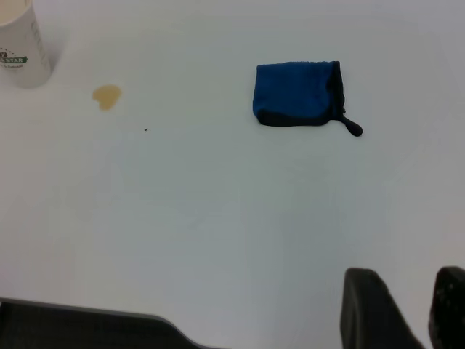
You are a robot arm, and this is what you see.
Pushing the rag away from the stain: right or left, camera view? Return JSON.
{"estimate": "right"}
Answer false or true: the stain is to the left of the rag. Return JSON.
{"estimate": "true"}
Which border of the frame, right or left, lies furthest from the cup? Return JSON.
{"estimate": "right"}
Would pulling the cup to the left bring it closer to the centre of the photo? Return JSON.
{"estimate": "no"}
